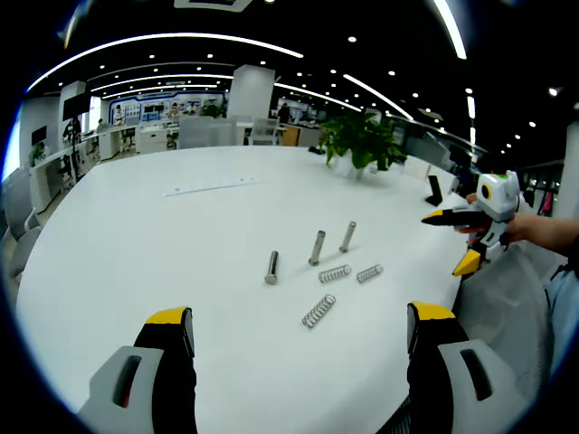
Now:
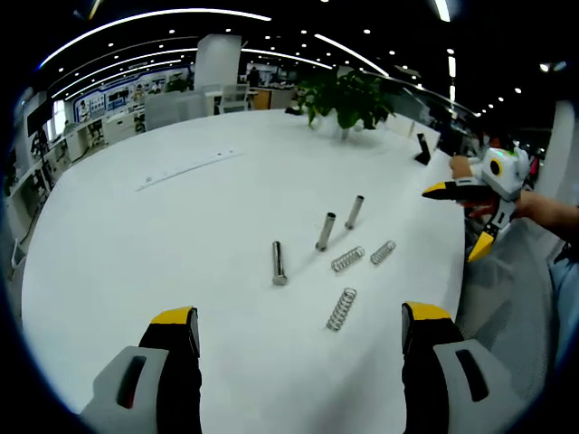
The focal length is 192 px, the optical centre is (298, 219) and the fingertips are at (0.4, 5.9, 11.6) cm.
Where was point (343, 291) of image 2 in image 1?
[323, 296]
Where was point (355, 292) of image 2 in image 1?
[334, 299]
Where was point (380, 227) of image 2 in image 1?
[372, 252]
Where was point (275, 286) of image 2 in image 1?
[266, 284]
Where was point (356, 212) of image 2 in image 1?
[350, 236]
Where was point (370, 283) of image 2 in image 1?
[352, 296]
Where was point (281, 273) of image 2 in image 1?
[274, 274]
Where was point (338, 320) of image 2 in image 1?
[314, 319]
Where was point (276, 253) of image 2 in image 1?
[273, 260]
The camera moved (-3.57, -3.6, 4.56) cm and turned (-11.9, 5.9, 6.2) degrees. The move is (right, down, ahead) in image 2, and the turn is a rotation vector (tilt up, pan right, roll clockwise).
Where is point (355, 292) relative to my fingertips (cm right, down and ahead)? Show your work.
Same point in image 1: (334, 299)
Lens distortion: small
Without the rotation = (334, 299) rotated by (11.9, -5.9, -6.2) degrees = (318, 252)
Parallax in y = 252 - 292 = -40 px
Pixels from centre = 252 - 219 = 33 px
Depth = (focal length · move down - pixels from centre · move ahead) / parallax = (192 · (-3.6) - 33 · 4.56) / (-40) = (-691.2 - 150.48) / (-40) = -841.68 / (-40) = 21.0 cm
Right of the camera ≈ 6.7 cm
Down from the camera ≈ 8.7 cm
Offset = (right, down, depth) - fingertips = (6.7, 8.7, 21.0) - (0.4, 5.9, 11.6) = (6.3, 2.8, 9.4) cm
Would closing now pinch that exact spot? no
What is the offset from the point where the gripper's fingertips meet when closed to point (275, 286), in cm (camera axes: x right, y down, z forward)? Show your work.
Same point in image 1: (266, 284)
Lens distortion: small
Without the rotation = (266, 284) rotated by (11.9, -5.9, -6.2) degrees = (252, 247)
Parallax in y = 247 - 286 = -39 px
Pixels from centre = 247 - 219 = 28 px
Depth = (focal length · move down - pixels from centre · move ahead) / parallax = (192 · (-3.6) - 28 · 4.56) / (-39) = (-691.2 - 127.68) / (-39) = -818.88 / (-39) = 21.0 cm
Right of the camera ≈ -2.6 cm
Down from the camera ≈ 7.7 cm
Offset = (right, down, depth) - fingertips = (-2.6, 7.7, 21.0) - (0.4, 5.9, 11.6) = (-3.0, 1.8, 9.4) cm
Would closing now pinch that exact spot? no
